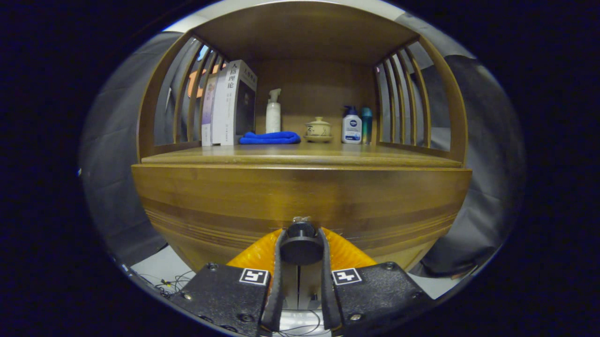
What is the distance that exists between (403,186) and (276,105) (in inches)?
16.09

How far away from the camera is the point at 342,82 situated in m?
0.424

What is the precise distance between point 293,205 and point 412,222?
0.163m

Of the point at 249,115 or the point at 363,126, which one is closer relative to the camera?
the point at 249,115

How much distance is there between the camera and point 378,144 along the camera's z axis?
1.501ft

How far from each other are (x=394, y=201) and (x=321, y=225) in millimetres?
89

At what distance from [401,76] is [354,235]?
0.450 metres

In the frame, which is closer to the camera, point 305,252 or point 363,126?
point 305,252

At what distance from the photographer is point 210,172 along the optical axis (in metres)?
0.136

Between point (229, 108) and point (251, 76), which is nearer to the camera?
point (229, 108)

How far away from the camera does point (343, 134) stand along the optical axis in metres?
0.447

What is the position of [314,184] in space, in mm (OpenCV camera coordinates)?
(9, 14, 141)

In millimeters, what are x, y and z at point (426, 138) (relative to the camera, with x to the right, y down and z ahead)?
(261, -80, 234)

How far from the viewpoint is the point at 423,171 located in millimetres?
140

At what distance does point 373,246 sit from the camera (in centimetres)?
15.9

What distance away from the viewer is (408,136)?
307mm

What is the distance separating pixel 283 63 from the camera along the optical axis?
40.1 centimetres

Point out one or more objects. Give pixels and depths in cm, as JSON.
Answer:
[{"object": "dark round knob", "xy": [301, 244], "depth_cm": 10.5}, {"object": "saucer", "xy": [318, 140], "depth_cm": 40.1}, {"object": "white lotion bottle", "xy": [351, 125], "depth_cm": 43.1}, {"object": "white pump bottle", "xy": [273, 113], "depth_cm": 40.8}, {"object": "blue folded cloth", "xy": [270, 137], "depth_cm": 33.8}, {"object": "countertop", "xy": [300, 157], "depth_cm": 14.9}]
